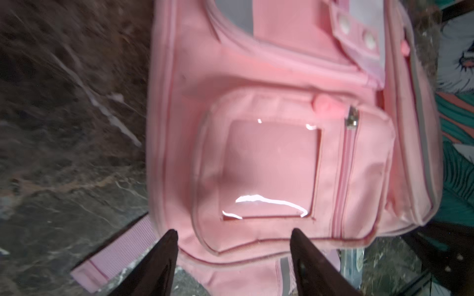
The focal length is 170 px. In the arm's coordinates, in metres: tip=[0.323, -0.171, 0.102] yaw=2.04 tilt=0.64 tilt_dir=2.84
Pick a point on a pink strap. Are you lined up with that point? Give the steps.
Pink strap: pixel (104, 265)
Going straight down, the gripper lands at: (216, 222)
Gap right in the image ≈ -0.074 m
Gap up in the image ≈ -0.048 m
Image right, in the arm's axes = (cos(yaw), sin(yaw)) = (cos(2.04), sin(2.04)) = (-0.452, 0.892)
Image up, in the arm's axes = (-sin(yaw), cos(yaw)) = (-0.892, -0.452)
Move = gap right × image right + gap up × image up = -0.074 × (-0.452, 0.892) + (-0.048) × (-0.892, -0.452) = (0.076, -0.044) m
Target = tip + move = (0.323, -0.171) + (0.076, -0.044) = (0.399, -0.215) m
Distance to move = √(0.076² + (-0.044)²) = 0.088 m
Lined up (within 0.02 m)? 0.088 ≥ 0.02, so no
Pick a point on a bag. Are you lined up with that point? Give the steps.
Bag: pixel (293, 134)
Going straight down, the gripper lands at: (216, 222)
Gap right in the image ≈ 0.052 m
Gap up in the image ≈ 0.057 m
Image right, in the arm's axes = (cos(yaw), sin(yaw)) = (cos(2.04), sin(2.04)) = (-0.452, 0.892)
Image up, in the arm's axes = (-sin(yaw), cos(yaw)) = (-0.892, -0.452)
Move = gap right × image right + gap up × image up = 0.052 × (-0.452, 0.892) + 0.057 × (-0.892, -0.452) = (-0.074, 0.021) m
Target = tip + move = (0.323, -0.171) + (-0.074, 0.021) = (0.249, -0.150) m
Distance to move = √((-0.074)² + 0.021²) = 0.077 m
Lined up (within 0.02 m)? 0.077 ≥ 0.02, so no
